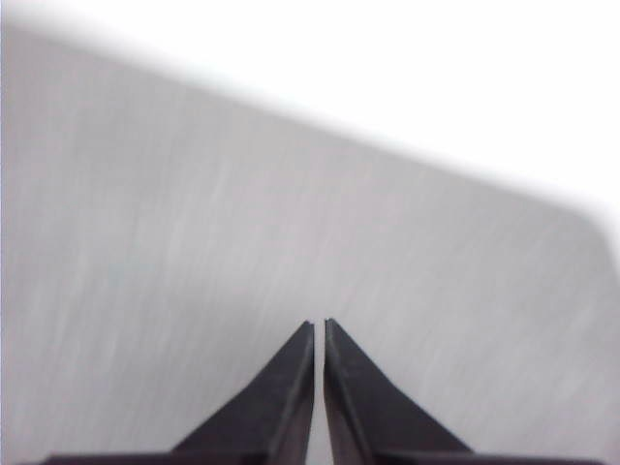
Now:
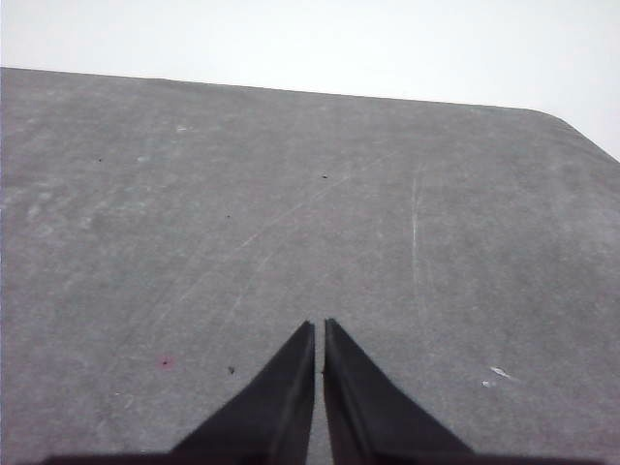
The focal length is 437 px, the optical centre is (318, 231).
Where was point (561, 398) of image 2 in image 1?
out of view
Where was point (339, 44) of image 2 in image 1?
[400, 107]
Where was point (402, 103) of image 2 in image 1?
[448, 175]
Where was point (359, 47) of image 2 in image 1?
[420, 116]
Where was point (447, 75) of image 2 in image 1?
[504, 161]
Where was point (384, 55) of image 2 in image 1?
[444, 129]
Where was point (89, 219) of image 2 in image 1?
[110, 351]
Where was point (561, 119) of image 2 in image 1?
[605, 227]
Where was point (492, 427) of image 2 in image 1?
out of view
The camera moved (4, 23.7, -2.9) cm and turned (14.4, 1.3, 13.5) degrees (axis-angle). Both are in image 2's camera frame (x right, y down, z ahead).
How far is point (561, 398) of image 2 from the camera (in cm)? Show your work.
Same point in image 1: out of view, so can't triangulate
Depth ≈ 24.9 cm
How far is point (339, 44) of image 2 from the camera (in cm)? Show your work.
Same point in image 1: (400, 107)
Lens distortion: small
Corrected for the turn = (400, 107) rotated by (-14.4, -1.3, -13.5) degrees = (369, 206)
Shift in y = 206 − 44 = 162 px
Pixels from centre = 206 − 231 = -25 px
Depth = (focal length × move down − pixels from centre × move ahead) ÷ shift = (437 × 23.7 − (-25) × (-2.9)) ÷ 162 = (10356.9 − 72.5) ÷ 162 = 10284.4 ÷ 162 = 63.5 cm
